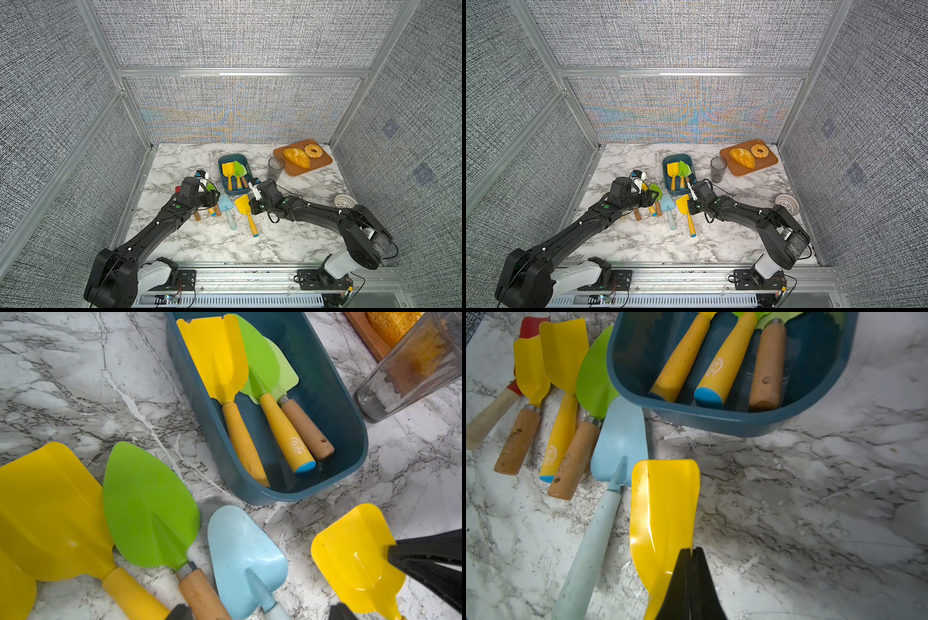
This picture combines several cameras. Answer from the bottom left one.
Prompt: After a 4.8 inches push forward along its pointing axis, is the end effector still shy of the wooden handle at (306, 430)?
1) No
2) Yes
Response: 2

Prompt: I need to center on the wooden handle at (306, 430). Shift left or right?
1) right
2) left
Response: 1

